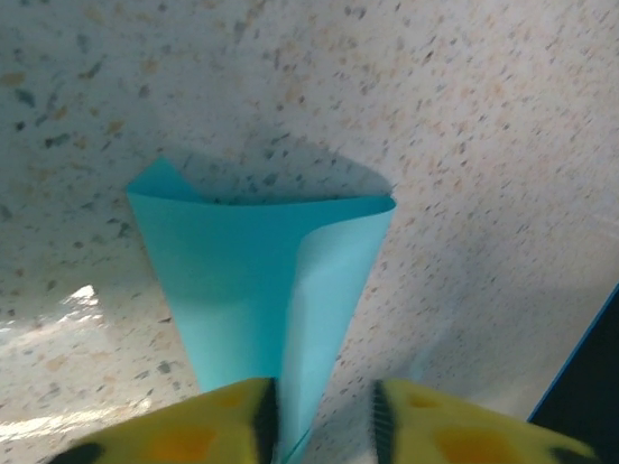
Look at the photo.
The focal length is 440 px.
Determine whether the folded paper at pixel (262, 272) is positioned at a distance of less than 6 centimeters from the camera. Answer yes or no.

No

Determine whether the spot at pixel (210, 47) is positioned at a distance of less than 20 centimeters from the camera. Answer yes or no.

Yes

Determine whether the spot at pixel (314, 401) is positioned at a distance of less than 23 centimeters from the camera. Answer yes or no.

Yes

Determine whether the spot at pixel (252, 296) is positioned at a distance of less than 7 centimeters from the camera. Answer yes or no.

No

Determine whether the spot at pixel (36, 331) is positioned at a distance of less than 5 centimeters from the camera. Answer yes or no.

No

Determine whether the spot at pixel (34, 416) is positioned at a distance of less than 7.2 centimeters from the camera. Answer yes or no.

No

